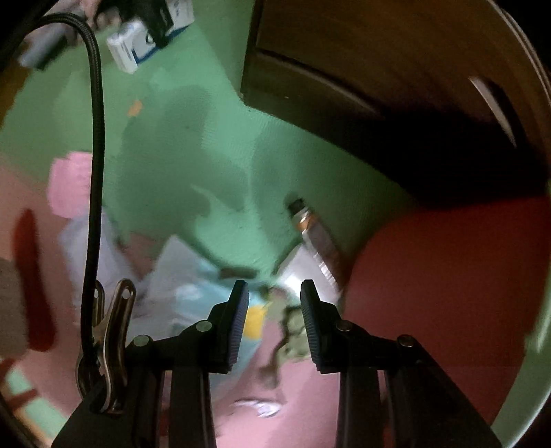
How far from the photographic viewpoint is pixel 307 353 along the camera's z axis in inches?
9.06

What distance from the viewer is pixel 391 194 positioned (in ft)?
0.821

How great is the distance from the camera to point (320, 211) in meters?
0.236

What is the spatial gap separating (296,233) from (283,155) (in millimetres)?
89

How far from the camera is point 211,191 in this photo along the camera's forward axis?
0.708ft

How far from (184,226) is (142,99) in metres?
0.181

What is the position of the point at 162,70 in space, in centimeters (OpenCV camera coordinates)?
(-14.9, -21.9, 19.1)

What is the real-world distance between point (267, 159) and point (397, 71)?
0.535 feet

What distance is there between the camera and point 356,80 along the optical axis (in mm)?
128

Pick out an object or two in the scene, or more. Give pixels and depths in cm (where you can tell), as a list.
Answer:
- pink bag [303, 396]: 23.4 cm
- clear bottle [312, 238]

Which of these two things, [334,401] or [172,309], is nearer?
[172,309]

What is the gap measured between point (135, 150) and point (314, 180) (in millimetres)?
217

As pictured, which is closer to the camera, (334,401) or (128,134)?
(128,134)

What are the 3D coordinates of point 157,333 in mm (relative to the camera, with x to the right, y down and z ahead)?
(-115, 101, 171)

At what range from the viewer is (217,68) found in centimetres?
20.7

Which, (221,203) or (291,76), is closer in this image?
(291,76)

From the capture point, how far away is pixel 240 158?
0.722ft

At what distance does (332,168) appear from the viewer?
0.238 meters
